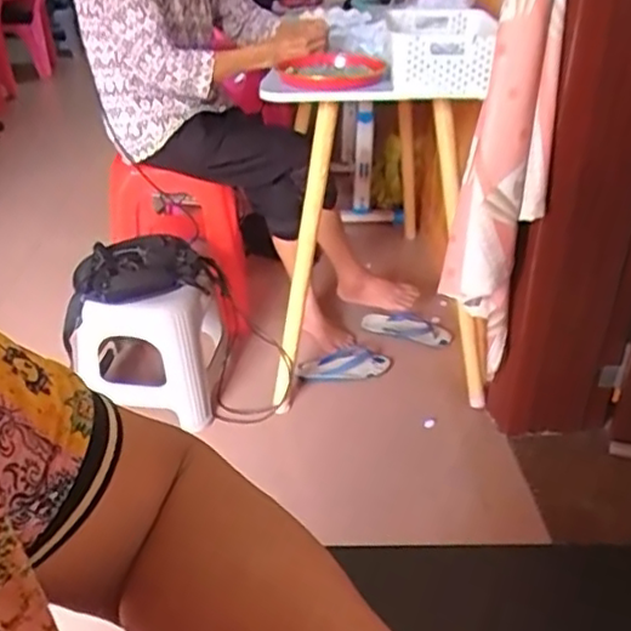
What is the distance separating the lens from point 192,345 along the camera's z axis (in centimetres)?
153.2

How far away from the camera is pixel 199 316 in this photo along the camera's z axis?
5.084 feet

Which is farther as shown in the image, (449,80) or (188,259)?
(188,259)

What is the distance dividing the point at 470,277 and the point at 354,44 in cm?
68.9

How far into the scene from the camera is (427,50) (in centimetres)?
123.1

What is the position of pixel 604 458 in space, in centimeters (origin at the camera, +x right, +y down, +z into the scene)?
(62.2, 30.6, 152.1)

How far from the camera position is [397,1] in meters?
1.740

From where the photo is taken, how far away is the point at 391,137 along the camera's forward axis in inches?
97.43

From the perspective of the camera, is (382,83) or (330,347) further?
(330,347)

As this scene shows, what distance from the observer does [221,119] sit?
163.5 centimetres

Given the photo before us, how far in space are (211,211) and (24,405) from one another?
1518 mm

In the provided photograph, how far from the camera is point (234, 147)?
1.659 m

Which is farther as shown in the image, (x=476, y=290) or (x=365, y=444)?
(x=365, y=444)

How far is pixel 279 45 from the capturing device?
4.949ft

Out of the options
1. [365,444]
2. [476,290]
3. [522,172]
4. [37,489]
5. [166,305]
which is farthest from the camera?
[365,444]

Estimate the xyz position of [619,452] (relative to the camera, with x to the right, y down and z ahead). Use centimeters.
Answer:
(65.4, 29.4, 152.5)

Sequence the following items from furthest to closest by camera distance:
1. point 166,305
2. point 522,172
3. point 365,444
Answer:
1. point 365,444
2. point 166,305
3. point 522,172

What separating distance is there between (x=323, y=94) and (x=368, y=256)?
4.082ft

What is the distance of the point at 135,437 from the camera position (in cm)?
33.6

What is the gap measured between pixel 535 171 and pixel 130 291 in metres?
0.859

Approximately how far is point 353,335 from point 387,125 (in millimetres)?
970

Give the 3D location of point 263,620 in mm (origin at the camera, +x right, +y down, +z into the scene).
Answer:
(-20, 118, 273)

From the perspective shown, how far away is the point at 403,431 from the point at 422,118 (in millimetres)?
1055
